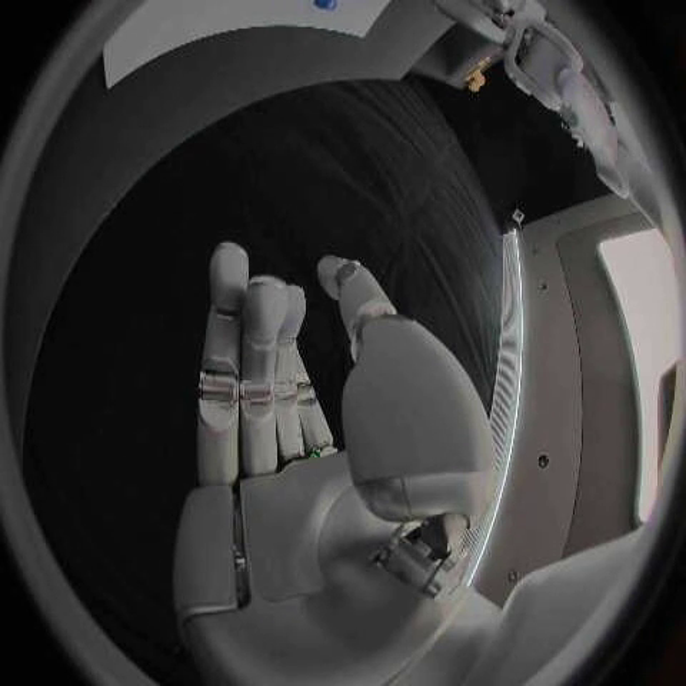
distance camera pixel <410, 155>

1.052 m

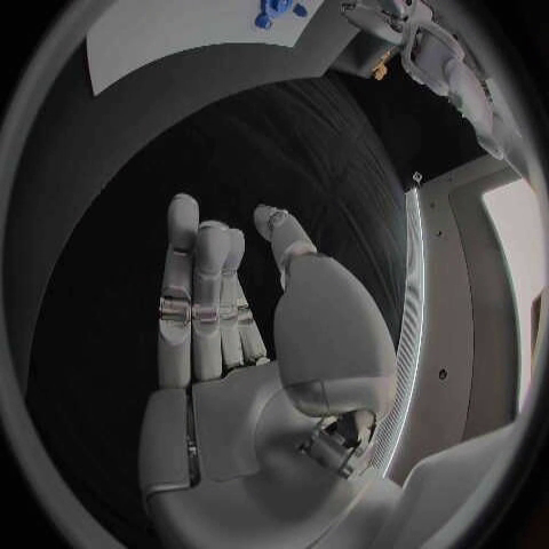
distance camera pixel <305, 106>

0.975 m

